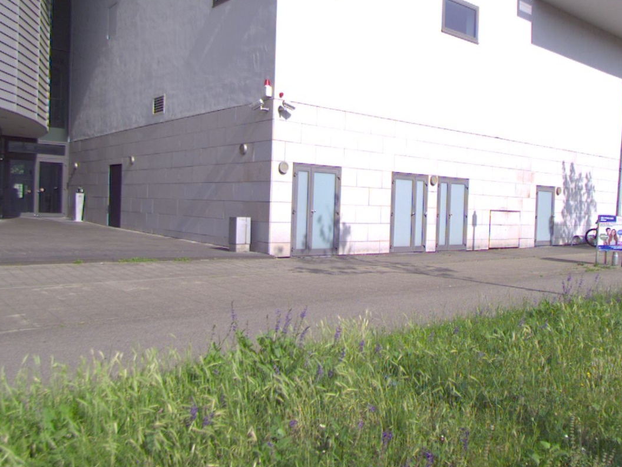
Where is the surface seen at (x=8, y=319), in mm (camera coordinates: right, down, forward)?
(-3181, 864, 6354)

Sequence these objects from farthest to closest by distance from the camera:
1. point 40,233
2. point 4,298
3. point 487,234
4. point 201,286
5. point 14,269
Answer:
point 487,234 > point 40,233 > point 14,269 > point 201,286 > point 4,298

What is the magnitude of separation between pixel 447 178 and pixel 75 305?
12556 mm

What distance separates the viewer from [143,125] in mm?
19525

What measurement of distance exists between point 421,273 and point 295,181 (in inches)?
158

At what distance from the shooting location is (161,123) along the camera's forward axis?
60.4 feet

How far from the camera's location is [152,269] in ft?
34.3

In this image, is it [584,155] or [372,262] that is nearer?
[372,262]

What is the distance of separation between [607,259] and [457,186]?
468 centimetres

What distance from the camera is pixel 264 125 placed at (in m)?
13.8

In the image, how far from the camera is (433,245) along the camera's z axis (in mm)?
17081

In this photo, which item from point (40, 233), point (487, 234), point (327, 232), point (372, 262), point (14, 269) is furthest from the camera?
point (487, 234)

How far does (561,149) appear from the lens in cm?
2127

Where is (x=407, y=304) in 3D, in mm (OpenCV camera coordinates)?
(1322, 933, 7966)

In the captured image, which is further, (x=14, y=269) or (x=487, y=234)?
(x=487, y=234)

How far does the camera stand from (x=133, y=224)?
20.2m

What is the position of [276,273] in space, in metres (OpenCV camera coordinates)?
(-0.61, 0.70, 10.55)

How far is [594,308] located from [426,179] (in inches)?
403

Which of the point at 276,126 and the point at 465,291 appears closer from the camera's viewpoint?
the point at 465,291

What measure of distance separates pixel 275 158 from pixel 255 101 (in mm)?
1351

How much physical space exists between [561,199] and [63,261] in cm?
1753

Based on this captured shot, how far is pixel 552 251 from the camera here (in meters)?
17.9

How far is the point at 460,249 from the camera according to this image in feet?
57.2
